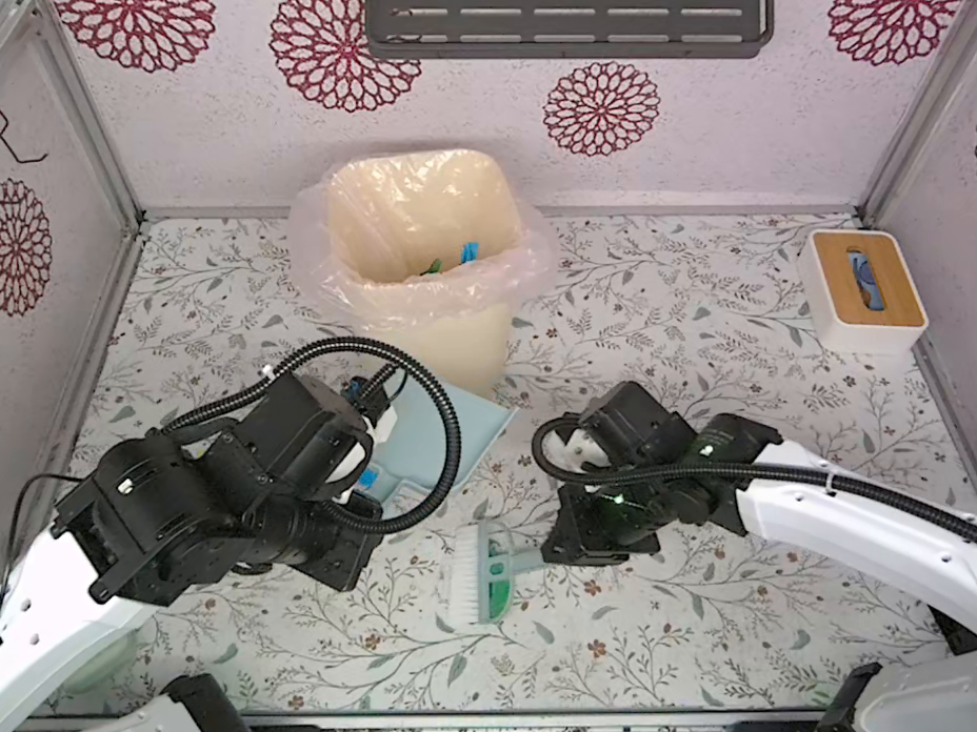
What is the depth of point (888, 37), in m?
1.055
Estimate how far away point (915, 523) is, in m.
0.495
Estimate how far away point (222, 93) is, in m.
1.105
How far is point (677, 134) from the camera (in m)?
1.179
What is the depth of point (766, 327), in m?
1.102
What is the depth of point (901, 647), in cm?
83.7
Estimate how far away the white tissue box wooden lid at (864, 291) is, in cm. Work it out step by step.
Endpoints: (809, 291), (920, 291)
Actual size ~ 15.2 cm
Size in the image = 920 - 809 = 111 px
Focal length ~ 780 px
Distance = focal length * actual size / size in the image = 780 * 15.2 / 111 = 106.8 cm
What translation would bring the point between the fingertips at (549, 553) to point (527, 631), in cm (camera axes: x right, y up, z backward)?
-1.8, -9.8, -4.2
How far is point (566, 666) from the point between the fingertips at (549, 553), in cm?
13.0
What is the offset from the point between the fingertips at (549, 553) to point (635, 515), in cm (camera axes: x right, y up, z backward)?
6.4, 7.2, 11.3
